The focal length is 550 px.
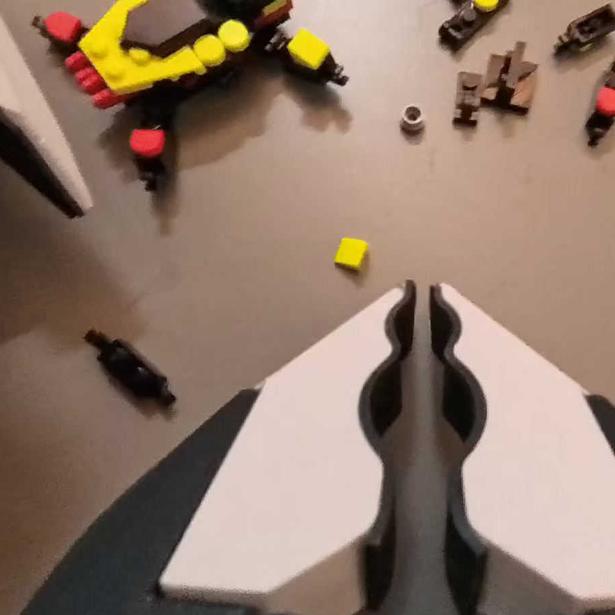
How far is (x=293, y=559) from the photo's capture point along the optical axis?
0.067 meters

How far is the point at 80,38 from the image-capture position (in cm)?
18.6

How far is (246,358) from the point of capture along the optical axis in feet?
0.545

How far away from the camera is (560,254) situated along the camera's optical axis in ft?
0.518

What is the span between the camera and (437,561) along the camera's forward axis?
145 mm

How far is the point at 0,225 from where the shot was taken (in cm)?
18.6

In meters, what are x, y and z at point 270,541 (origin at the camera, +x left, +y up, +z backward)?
(0.004, -0.030, -0.070)

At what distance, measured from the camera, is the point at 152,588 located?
2.68 inches

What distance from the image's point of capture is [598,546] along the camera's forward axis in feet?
0.199

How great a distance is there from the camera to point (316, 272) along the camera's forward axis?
169 mm
